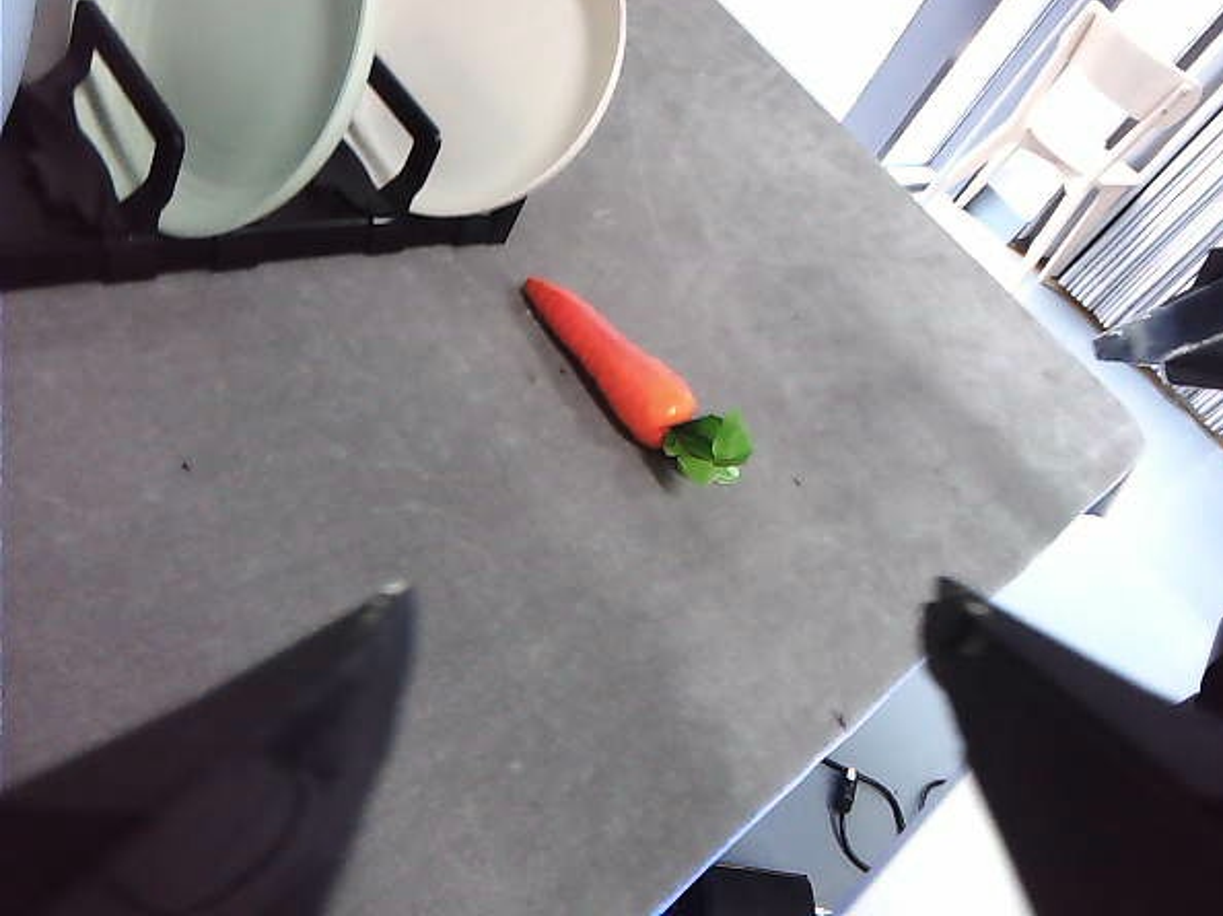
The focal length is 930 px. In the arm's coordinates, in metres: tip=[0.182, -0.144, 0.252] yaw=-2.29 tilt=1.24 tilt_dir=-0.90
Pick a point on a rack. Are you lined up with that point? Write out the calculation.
Rack: pixel (66, 227)
Going straight down, the gripper lands: below the picture
Gap right in the picture ≈ -0.194 m
Gap up in the picture ≈ 0.297 m
Picture right, in the arm's axes = (cos(yaw), sin(yaw)) = (cos(-2.29), sin(-2.29)) = (-0.659, -0.752)
Picture up, in the arm's axes = (-sin(yaw), cos(yaw)) = (0.752, -0.659)
Move = gap right * picture right + gap up * picture up = -0.194 * (-0.659, -0.752) + 0.297 * (0.752, -0.659) = (0.351, -0.050) m
Goal = tip + move = (0.182, -0.144) + (0.351, -0.050) = (0.533, -0.194) m
Distance to move = sqrt(0.351^2 + (-0.050)^2) = 0.355 m
Lined up (within 0.02 m)? 0.355 >= 0.02, so no
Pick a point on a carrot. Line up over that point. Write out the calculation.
Carrot: pixel (643, 390)
Going straight down, the gripper lands: below the picture
Gap right in the picture ≈ 0.090 m
Gap up in the picture ≈ 0.321 m
Picture right, in the arm's axes = (cos(yaw), sin(yaw)) = (cos(-2.29), sin(-2.29)) = (-0.659, -0.752)
Picture up, in the arm's axes = (-sin(yaw), cos(yaw)) = (0.752, -0.659)
Move = gap right * picture right + gap up * picture up = 0.090 * (-0.659, -0.752) + 0.321 * (0.752, -0.659) = (0.182, -0.279) m
Goal = tip + move = (0.182, -0.144) + (0.182, -0.279) = (0.364, -0.423) m
Distance to move = sqrt(0.182^2 + (-0.279)^2) = 0.333 m
Lined up before moving (within 0.02 m)? 0.333 >= 0.02, so no
